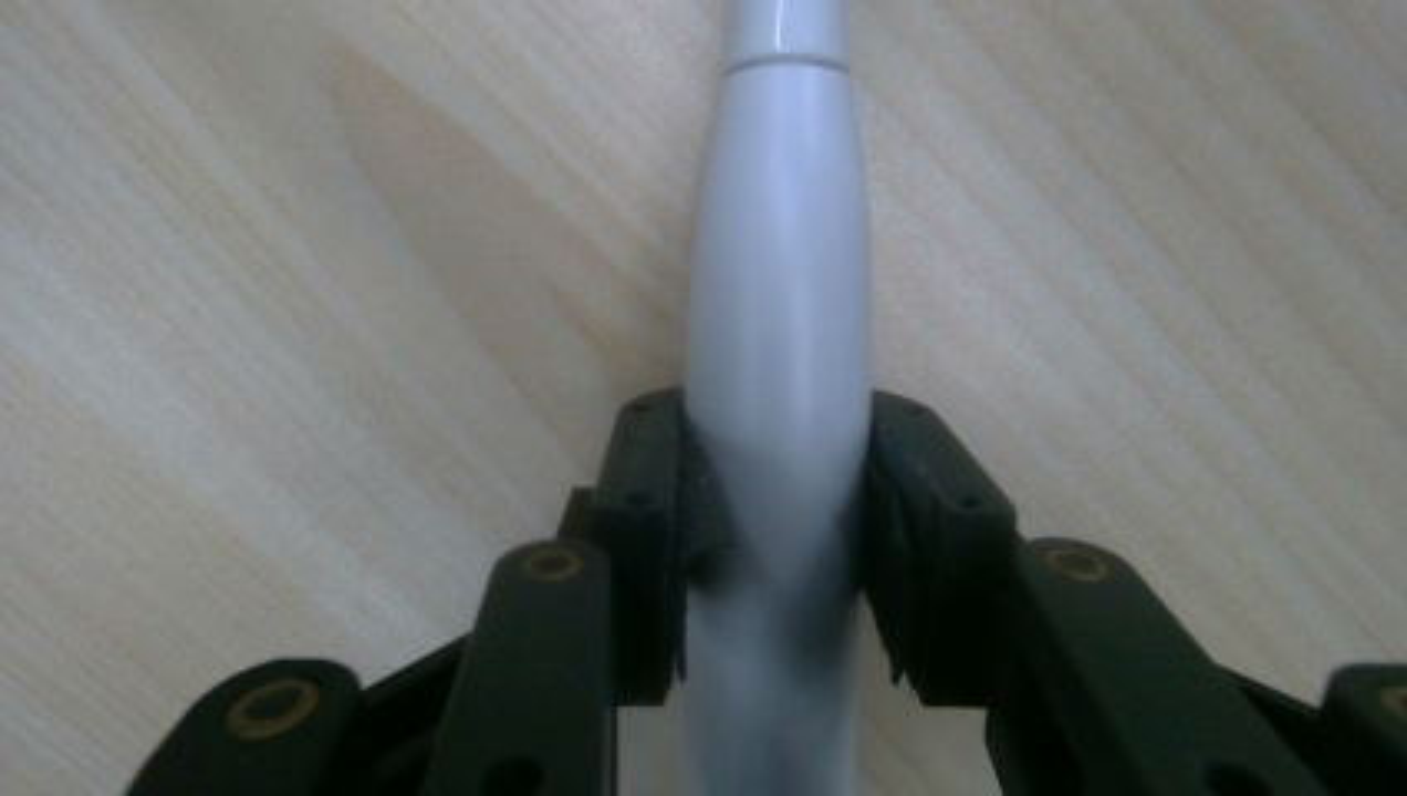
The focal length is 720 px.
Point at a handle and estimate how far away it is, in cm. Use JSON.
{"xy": [781, 250], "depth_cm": 8.2}
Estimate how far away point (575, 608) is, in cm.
6.3
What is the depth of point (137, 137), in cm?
10.7
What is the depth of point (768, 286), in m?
0.083
